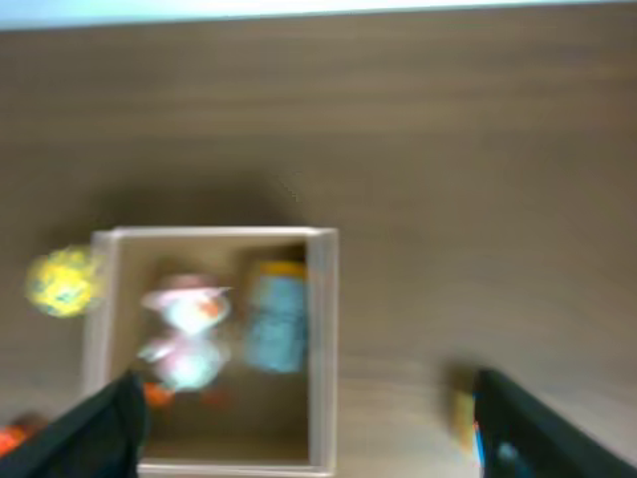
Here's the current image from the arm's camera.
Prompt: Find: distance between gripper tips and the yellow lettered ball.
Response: 39.5 cm

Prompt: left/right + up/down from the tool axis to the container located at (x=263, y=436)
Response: 3.5 cm to the left, 26.6 cm down

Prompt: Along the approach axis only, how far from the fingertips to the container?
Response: 21.7 cm

